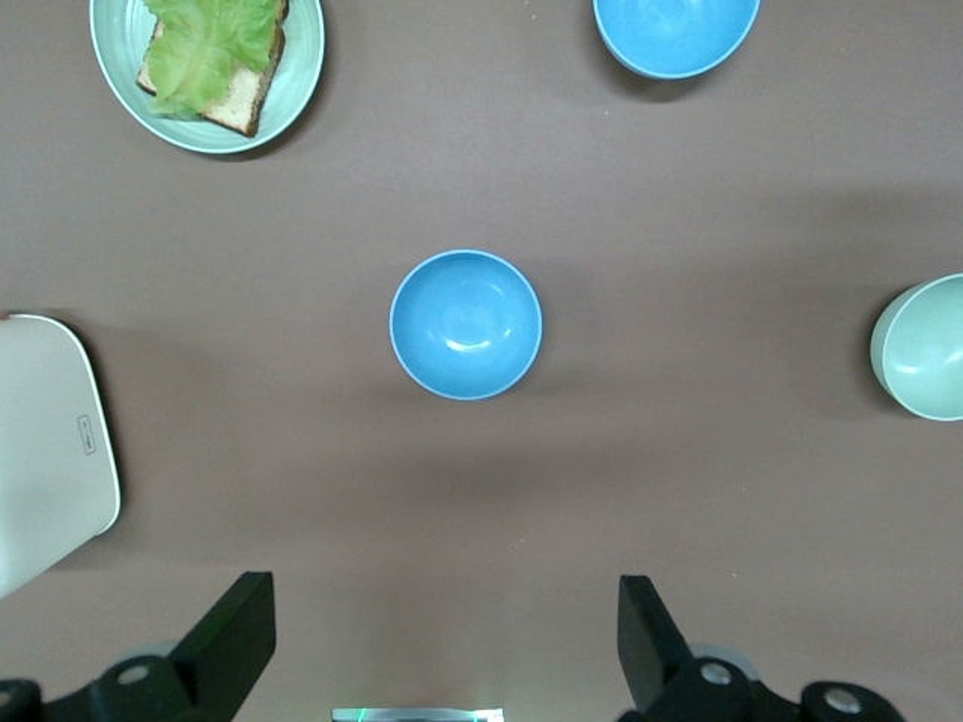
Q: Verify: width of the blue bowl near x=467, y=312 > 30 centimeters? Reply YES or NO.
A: NO
